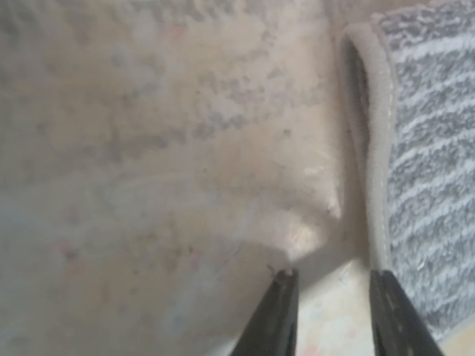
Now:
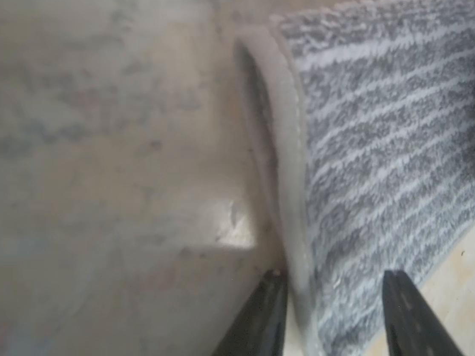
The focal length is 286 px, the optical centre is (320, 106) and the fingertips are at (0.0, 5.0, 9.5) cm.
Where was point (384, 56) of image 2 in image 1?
out of view
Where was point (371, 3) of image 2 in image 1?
out of view
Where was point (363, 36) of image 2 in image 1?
[457, 30]
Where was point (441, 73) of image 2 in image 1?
out of view
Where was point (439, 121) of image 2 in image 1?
out of view
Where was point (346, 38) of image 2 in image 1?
[440, 32]
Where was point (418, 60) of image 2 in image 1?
out of view
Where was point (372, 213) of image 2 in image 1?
[456, 203]
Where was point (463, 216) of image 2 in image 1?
out of view
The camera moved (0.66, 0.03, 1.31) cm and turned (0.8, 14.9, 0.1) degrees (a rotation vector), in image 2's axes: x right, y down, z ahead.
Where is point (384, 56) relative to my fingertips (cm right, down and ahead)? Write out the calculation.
Same point in image 1: out of view, so can't triangulate
Depth ≈ 8.6 cm
Right of the camera = (x - centre x) · depth / focal length = (384 - 320) · 8.6 / 286 = 1.9 cm
Down from the camera = (y - centre y) · depth / focal length = (56 - 106) · 8.6 / 286 = -1.5 cm
Offset = (right, down, depth) - fingertips = (1.9, -1.5, 8.6) - (0.0, 5.0, 9.5) = (1.9, -6.5, -0.9) cm
Between the fingers? no
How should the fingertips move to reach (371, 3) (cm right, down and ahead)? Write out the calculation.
Same point in image 1: out of view, so can't triangulate
Depth ≈ 8.2 cm
Right of the camera ≈ 1.5 cm
Down from the camera ≈ -2.8 cm
Offset = (right, down, depth) - fingertips = (1.5, -2.8, 8.2) - (0.0, 5.0, 9.5) = (1.5, -7.8, -1.3) cm
Between the fingers? no
